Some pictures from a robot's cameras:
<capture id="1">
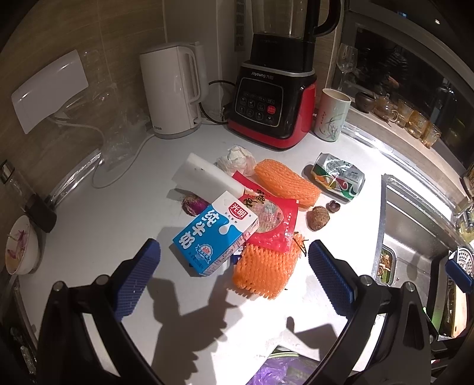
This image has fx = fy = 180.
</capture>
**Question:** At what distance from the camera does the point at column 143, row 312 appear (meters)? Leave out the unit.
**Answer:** 0.204

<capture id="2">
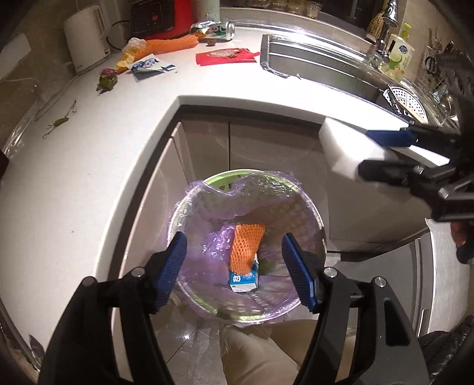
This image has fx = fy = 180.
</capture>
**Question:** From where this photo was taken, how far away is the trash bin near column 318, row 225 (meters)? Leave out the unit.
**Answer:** 0.295

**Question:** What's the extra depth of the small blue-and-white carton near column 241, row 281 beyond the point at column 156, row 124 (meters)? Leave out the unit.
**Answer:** 0.215

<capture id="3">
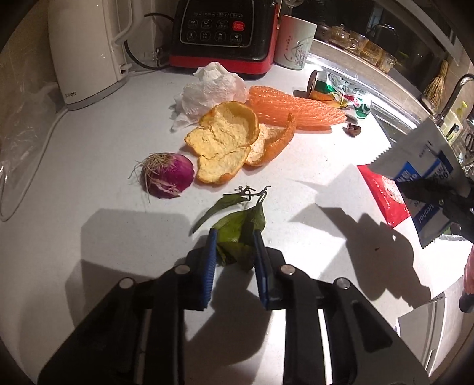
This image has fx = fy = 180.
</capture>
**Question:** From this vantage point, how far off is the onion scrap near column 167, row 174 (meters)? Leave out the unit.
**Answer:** 0.134

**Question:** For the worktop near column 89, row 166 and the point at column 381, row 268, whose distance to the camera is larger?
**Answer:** worktop near column 89, row 166

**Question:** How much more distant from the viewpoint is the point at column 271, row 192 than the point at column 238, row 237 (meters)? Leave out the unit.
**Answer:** 0.038

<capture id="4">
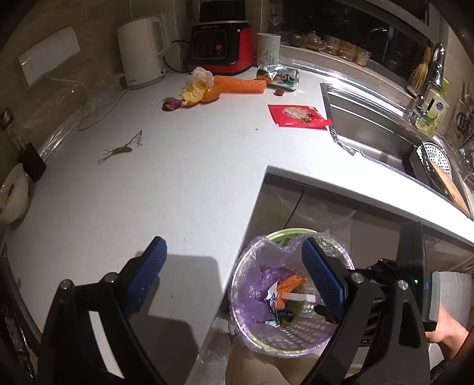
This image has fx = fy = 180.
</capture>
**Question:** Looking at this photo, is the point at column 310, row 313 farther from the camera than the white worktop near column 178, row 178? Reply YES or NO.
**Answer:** YES

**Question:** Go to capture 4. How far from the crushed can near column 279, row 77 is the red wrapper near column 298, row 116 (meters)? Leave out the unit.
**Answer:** 0.157

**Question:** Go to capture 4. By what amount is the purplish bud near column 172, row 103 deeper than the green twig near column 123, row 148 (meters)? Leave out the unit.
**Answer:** 0.067

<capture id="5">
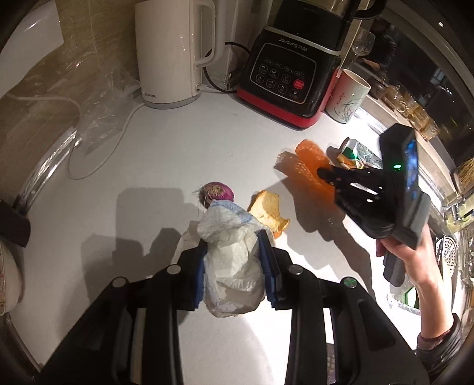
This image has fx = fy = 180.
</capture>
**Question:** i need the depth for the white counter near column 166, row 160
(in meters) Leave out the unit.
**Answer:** 0.281

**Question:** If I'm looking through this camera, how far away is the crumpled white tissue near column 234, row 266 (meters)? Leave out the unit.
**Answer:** 0.090

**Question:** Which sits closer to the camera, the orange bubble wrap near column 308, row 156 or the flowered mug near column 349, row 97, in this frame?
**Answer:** orange bubble wrap

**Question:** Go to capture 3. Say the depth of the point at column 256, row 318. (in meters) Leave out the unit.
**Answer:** 0.101

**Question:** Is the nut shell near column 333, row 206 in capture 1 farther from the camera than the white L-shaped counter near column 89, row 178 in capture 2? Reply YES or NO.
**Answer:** YES

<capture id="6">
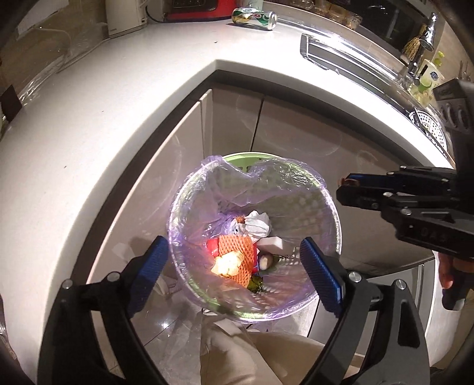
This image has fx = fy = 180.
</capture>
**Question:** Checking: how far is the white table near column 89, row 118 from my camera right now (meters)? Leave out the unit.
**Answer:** 0.126

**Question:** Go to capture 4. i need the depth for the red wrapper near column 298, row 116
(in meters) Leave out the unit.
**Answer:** 0.328

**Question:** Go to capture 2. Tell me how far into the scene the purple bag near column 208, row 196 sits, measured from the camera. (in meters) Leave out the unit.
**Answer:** 0.322

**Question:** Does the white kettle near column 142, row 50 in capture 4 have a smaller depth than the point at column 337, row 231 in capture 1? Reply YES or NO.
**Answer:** NO

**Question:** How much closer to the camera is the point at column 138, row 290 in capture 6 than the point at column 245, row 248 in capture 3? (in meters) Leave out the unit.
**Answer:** 0.046

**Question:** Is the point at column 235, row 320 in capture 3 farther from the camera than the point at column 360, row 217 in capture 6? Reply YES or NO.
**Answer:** NO

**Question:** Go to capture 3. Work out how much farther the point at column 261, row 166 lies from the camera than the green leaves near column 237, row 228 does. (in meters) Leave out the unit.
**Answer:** 0.048

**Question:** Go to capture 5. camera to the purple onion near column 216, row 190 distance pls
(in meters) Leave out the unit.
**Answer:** 0.241

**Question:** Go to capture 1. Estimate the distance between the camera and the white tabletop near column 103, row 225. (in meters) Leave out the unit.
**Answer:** 0.295

